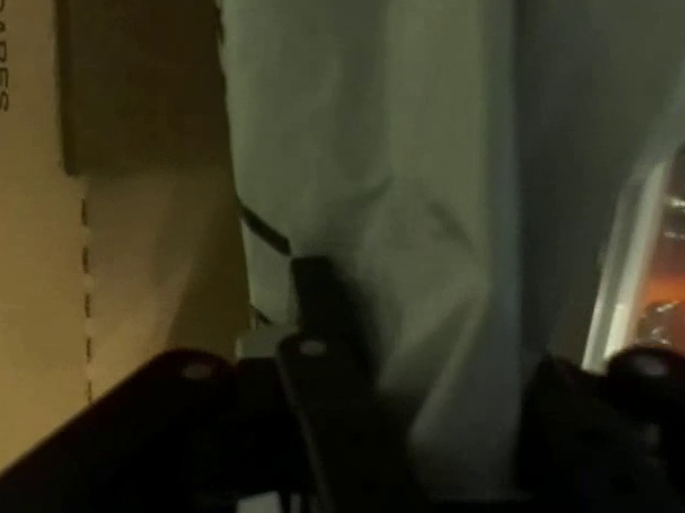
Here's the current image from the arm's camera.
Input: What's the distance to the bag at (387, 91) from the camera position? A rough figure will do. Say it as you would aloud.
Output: Thirteen centimetres
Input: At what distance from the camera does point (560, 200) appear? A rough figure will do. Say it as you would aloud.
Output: Thirteen centimetres
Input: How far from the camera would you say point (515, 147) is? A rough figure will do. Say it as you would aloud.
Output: Twelve centimetres
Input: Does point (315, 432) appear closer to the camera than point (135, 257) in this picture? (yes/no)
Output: Yes
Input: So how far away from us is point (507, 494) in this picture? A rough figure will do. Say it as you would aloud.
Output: Eleven centimetres
